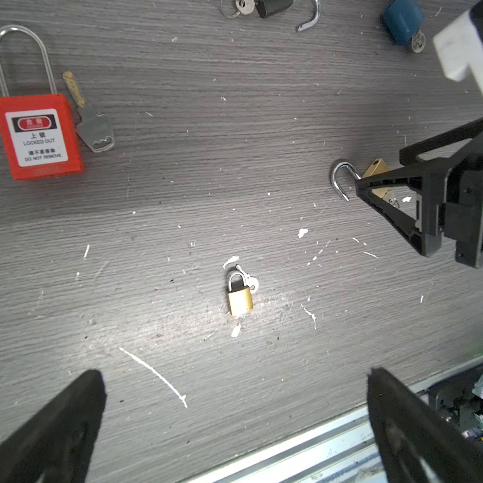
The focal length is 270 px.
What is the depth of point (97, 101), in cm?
19.6
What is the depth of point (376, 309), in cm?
30.3
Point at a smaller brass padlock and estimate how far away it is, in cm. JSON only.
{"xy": [240, 298], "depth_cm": 23.7}
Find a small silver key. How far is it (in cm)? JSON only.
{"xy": [93, 129], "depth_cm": 19.4}
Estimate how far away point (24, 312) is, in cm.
19.2
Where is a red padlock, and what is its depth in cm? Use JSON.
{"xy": [36, 117], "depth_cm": 16.8}
